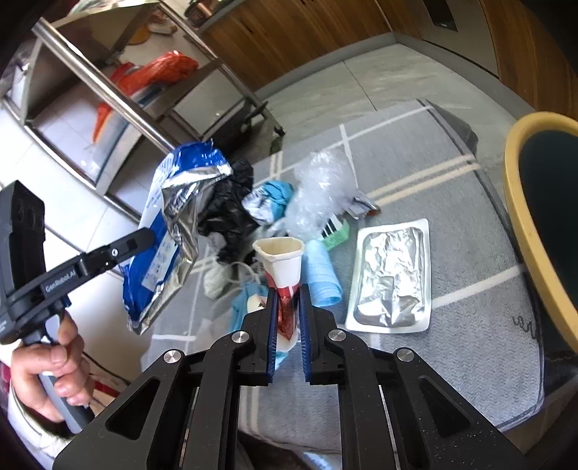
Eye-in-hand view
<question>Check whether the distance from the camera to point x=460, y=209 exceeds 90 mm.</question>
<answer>Yep</answer>
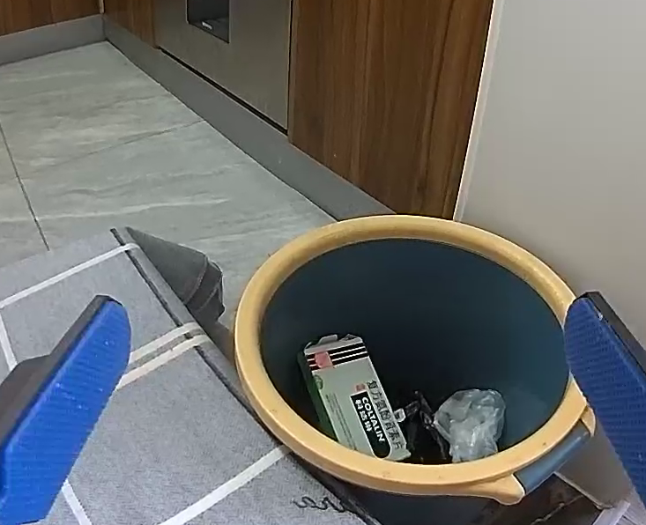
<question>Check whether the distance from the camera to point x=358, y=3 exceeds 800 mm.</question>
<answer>Nope</answer>
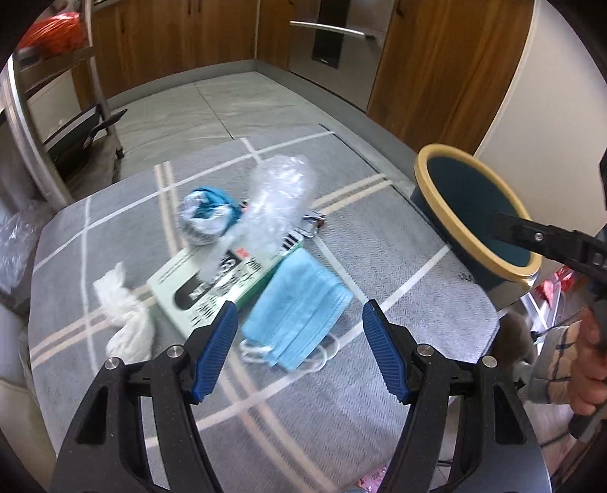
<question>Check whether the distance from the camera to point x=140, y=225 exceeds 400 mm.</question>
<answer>Nope</answer>
